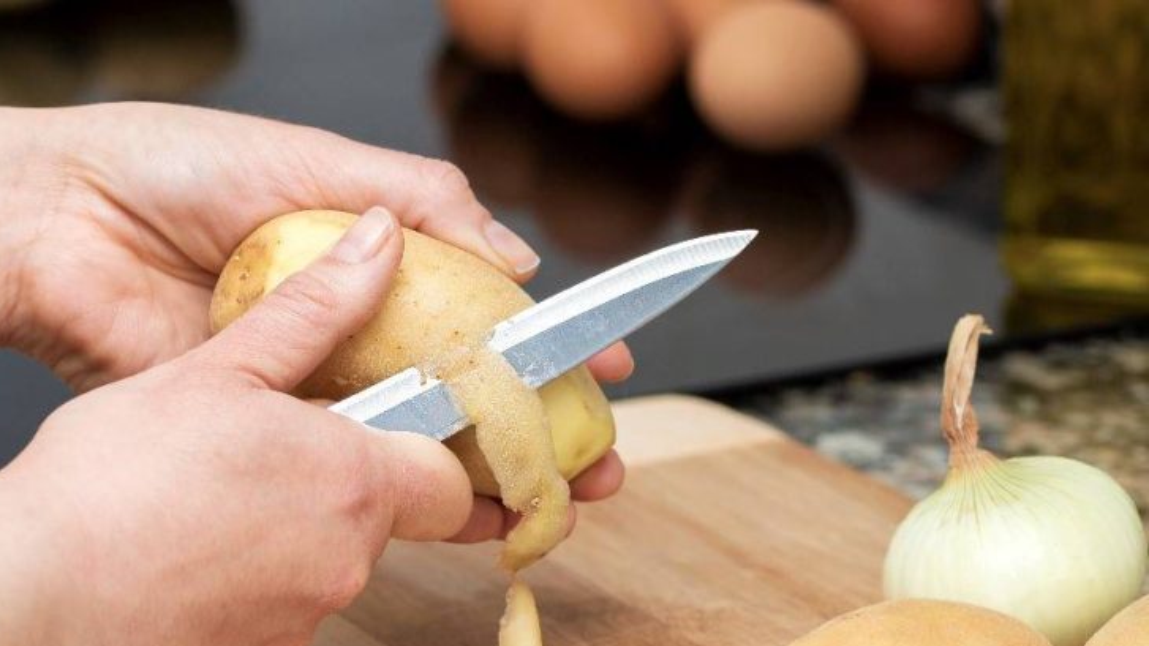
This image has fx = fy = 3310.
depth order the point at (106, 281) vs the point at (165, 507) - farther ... the point at (106, 281)
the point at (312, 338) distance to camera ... 730 millimetres
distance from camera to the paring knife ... 749 millimetres
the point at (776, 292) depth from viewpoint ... 1084 millimetres
